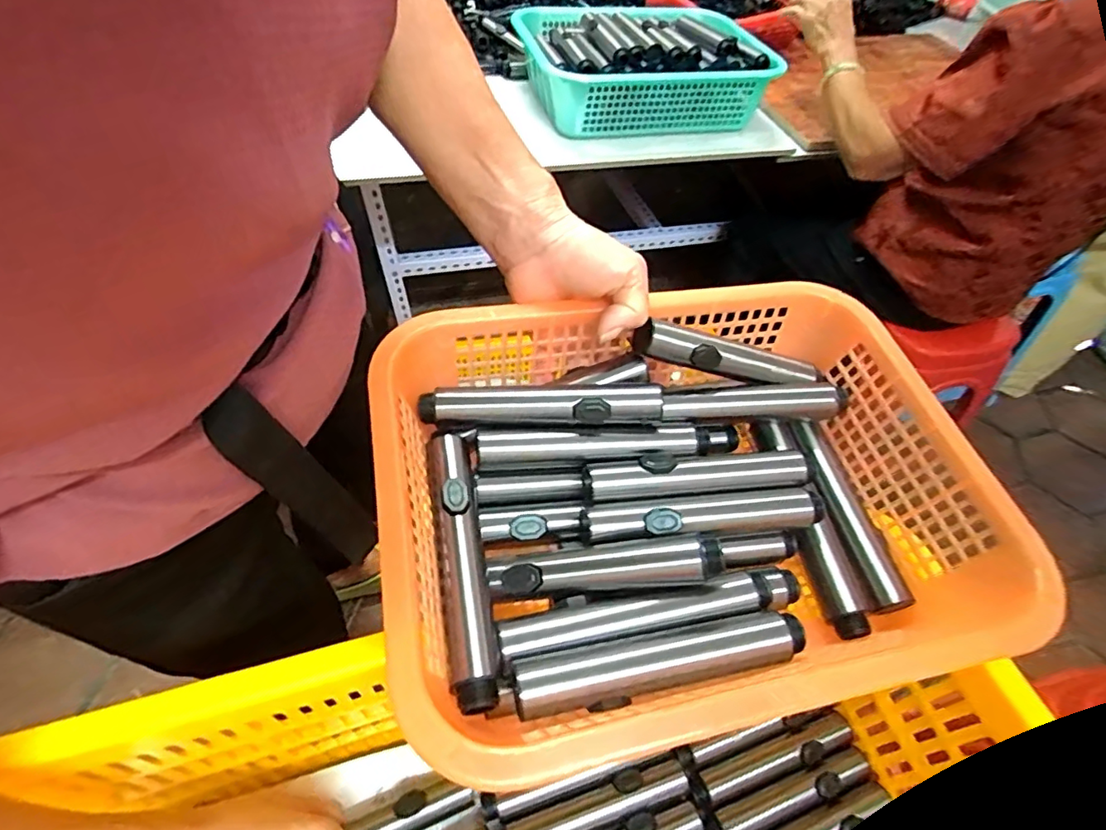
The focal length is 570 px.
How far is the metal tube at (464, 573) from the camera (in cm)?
30.4
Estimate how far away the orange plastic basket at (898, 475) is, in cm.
33.6
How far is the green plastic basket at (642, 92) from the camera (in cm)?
92.9
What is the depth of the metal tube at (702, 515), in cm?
34.3
